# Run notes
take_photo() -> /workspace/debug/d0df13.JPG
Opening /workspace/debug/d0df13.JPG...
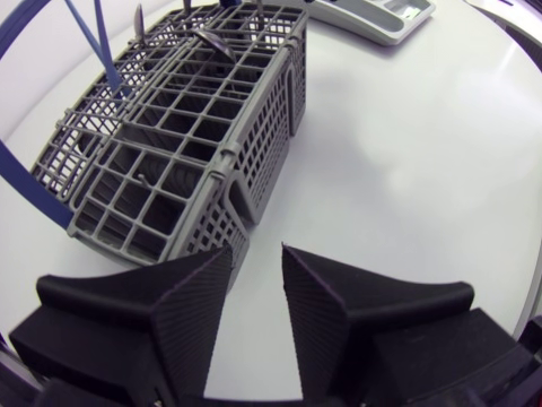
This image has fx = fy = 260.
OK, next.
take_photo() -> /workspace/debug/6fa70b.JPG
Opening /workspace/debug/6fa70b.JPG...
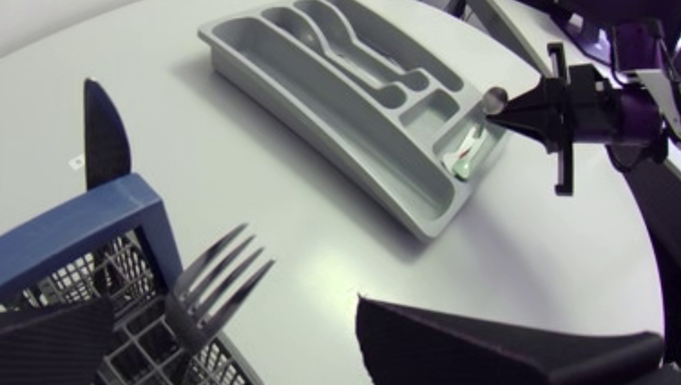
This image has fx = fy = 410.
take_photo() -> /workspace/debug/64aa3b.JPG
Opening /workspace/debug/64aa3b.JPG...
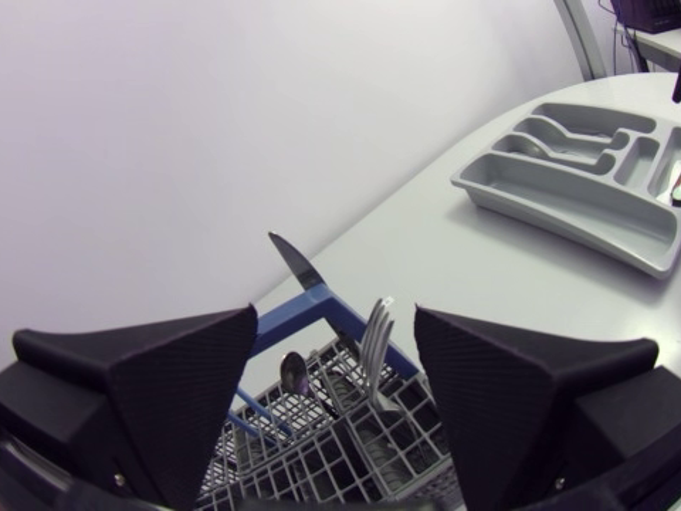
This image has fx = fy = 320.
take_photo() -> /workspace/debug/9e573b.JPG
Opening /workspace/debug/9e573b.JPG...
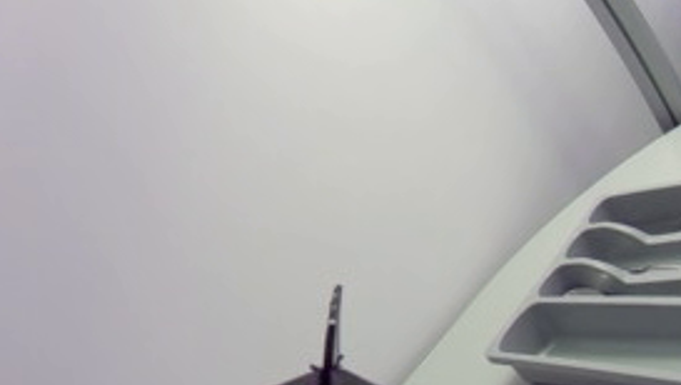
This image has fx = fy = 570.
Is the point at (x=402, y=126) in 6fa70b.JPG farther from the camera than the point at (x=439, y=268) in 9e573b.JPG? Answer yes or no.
no
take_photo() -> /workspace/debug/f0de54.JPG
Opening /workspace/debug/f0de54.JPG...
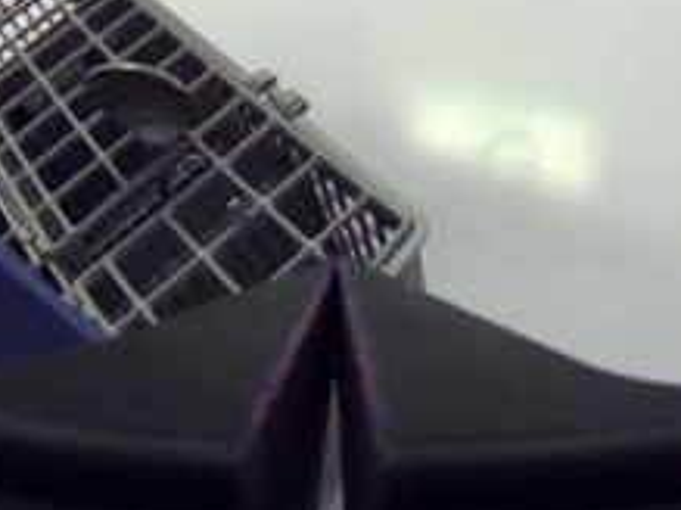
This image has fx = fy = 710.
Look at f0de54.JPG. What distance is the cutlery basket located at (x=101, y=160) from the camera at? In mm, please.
184 millimetres
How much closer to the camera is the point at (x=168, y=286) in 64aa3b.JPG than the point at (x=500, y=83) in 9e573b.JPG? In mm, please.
367 millimetres
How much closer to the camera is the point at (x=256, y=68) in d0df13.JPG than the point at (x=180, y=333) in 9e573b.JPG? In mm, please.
519 millimetres
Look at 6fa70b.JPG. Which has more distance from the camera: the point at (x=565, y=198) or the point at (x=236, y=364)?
the point at (x=565, y=198)
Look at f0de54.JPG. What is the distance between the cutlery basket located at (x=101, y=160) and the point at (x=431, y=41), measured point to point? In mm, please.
203 millimetres
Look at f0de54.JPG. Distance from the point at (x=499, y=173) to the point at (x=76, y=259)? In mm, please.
187 millimetres
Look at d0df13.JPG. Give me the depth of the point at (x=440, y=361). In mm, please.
31 millimetres
